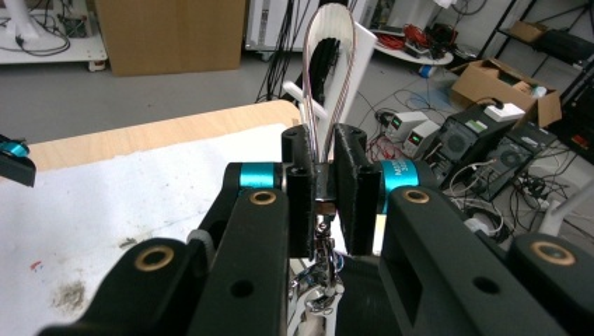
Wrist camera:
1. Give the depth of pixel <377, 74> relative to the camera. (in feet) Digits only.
7.8
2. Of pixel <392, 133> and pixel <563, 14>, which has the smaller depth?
pixel <392, 133>
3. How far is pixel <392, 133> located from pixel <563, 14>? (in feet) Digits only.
5.8
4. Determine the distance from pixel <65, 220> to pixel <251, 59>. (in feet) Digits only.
6.5
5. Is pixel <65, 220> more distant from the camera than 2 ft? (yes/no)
no
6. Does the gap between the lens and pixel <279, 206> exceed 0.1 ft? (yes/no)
yes
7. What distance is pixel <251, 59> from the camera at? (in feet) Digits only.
7.0
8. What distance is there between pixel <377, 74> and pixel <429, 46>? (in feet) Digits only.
2.1
